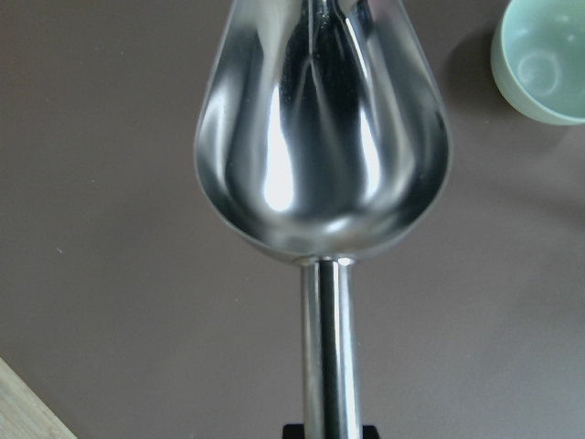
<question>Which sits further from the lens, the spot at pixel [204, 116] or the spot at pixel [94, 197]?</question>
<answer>the spot at pixel [94, 197]</answer>
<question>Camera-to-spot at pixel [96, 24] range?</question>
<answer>about 15.2 in</answer>
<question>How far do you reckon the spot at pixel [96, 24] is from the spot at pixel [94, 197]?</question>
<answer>about 6.3 in</answer>
